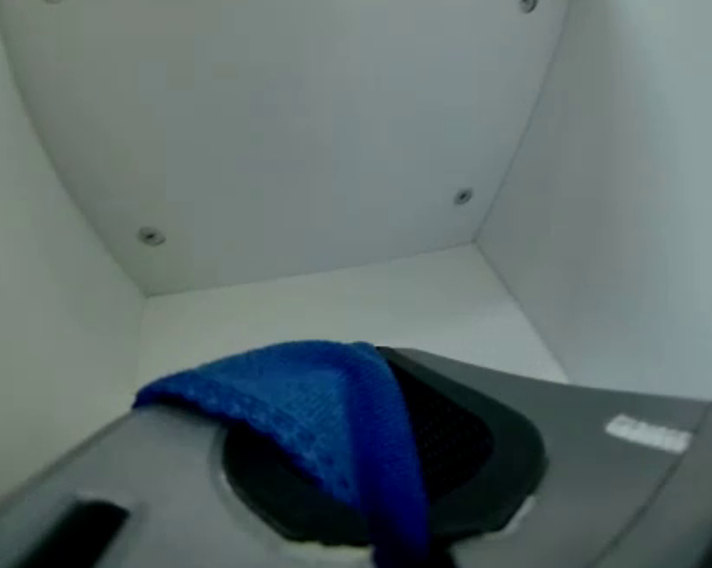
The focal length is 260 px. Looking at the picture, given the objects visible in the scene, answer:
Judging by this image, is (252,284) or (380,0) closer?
(380,0)

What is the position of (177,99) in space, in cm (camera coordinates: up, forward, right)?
(6.9, 7.6, -7.3)

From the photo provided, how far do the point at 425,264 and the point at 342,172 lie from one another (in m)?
0.11

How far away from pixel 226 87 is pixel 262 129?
0.02m

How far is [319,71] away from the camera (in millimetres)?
83

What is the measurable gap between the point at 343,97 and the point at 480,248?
172 mm

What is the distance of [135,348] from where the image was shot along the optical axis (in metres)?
0.14

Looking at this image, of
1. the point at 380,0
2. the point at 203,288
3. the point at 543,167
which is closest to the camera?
the point at 380,0

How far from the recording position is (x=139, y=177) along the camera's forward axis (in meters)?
0.10

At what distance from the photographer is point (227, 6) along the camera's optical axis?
0.175 ft

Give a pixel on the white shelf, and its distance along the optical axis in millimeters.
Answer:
(324,296), 182 millimeters

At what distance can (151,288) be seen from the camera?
0.16 meters

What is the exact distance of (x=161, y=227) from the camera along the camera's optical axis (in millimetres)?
123

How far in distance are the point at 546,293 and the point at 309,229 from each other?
0.553ft

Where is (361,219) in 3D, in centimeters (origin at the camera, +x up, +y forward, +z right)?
(4.1, 16.0, 0.3)

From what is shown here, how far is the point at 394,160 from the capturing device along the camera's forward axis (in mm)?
130

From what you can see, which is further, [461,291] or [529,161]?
[461,291]

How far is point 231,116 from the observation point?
0.09 meters
